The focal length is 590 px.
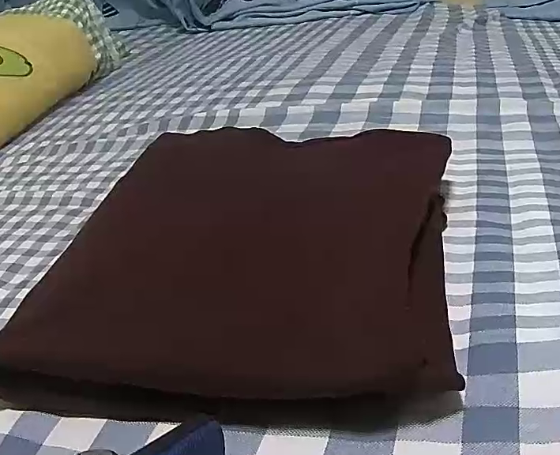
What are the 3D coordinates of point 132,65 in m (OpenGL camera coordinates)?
(-0.313, 0.331, -1.161)

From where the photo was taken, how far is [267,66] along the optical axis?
3.135 ft

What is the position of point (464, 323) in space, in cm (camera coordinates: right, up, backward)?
(10.7, -5.6, -32.8)

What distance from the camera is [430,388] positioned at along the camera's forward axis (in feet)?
0.83

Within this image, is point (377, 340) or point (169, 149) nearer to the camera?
point (377, 340)

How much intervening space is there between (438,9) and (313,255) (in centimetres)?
114.0

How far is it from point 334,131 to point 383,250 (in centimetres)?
32.4

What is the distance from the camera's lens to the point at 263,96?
788 millimetres

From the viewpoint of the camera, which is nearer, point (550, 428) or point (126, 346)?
point (550, 428)

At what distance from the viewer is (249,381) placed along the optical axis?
26.5 cm

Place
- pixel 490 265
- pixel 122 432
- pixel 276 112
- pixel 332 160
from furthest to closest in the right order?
pixel 276 112, pixel 332 160, pixel 490 265, pixel 122 432

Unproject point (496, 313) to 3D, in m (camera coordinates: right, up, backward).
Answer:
(0.127, -0.051, -0.331)

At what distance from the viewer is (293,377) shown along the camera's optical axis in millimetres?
258

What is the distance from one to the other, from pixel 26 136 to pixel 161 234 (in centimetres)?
54.4

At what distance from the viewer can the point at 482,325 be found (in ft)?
1.06

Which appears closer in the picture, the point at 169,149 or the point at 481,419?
the point at 481,419

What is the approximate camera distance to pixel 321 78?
835 mm

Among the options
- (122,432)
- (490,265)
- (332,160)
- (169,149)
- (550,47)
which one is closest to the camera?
(122,432)

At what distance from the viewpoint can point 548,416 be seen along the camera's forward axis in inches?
9.96

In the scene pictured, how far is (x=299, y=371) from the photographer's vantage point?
26.0 centimetres

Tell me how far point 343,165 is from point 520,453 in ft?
0.88

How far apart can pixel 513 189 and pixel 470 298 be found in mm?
159
